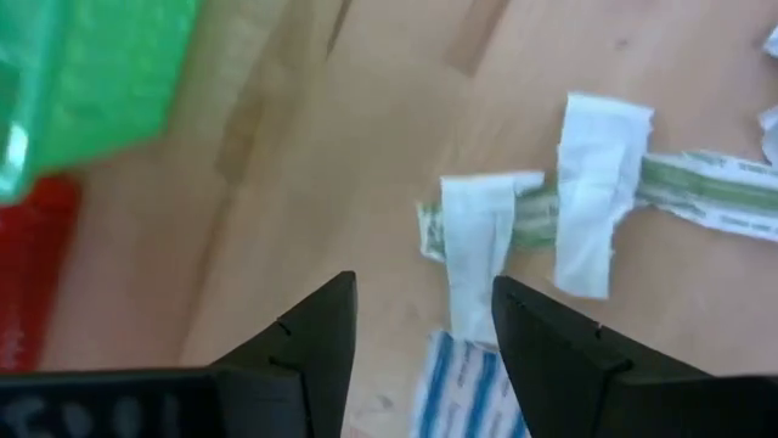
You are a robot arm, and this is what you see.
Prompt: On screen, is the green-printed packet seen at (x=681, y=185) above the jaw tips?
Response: Yes.

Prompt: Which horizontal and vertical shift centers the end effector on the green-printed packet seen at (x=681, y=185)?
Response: Right: 3.0 in, up: 1.0 in.

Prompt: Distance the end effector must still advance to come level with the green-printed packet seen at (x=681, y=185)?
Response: About 0.7 in.

